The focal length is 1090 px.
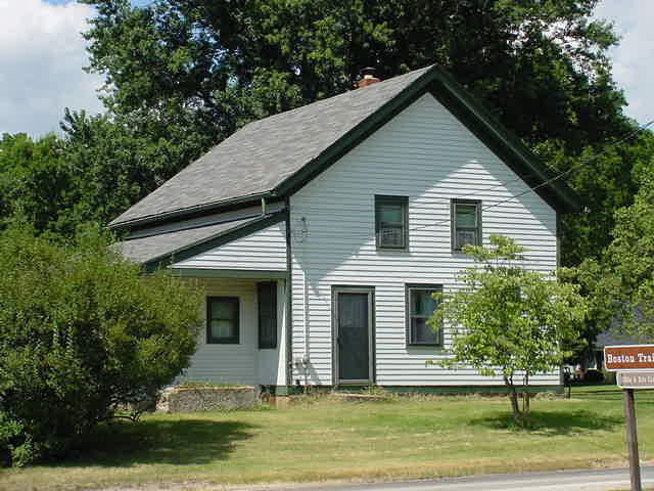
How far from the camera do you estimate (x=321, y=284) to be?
2709cm

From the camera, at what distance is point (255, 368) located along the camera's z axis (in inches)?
1088

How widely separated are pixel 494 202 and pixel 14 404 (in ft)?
50.6

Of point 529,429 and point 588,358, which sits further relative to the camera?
point 588,358

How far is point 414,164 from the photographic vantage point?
28.5m

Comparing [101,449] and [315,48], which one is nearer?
[101,449]

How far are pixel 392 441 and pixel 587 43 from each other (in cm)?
2948

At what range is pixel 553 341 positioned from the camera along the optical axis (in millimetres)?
22266

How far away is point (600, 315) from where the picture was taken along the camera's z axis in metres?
39.1

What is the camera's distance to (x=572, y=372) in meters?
71.9

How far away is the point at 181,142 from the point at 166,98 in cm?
255

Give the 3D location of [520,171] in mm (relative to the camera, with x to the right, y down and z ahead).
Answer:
(5283, -2021, 29812)

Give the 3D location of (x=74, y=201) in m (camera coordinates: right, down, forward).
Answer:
(-11.21, -1.97, 48.44)

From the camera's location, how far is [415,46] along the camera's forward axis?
45.3 metres

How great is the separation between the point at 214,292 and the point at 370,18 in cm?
1969

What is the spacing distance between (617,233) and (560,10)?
10429 mm

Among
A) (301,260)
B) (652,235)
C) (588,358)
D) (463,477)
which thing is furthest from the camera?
(588,358)

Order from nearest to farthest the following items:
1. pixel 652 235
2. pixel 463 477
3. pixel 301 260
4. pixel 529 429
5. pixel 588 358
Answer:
pixel 463 477 → pixel 529 429 → pixel 301 260 → pixel 652 235 → pixel 588 358

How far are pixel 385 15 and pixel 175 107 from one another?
9.26 m

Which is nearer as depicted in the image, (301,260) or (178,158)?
(301,260)

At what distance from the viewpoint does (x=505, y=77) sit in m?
45.5

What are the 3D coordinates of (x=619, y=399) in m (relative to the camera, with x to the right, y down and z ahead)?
(8.03, 4.22, 29.98)

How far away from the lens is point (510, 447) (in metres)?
20.5
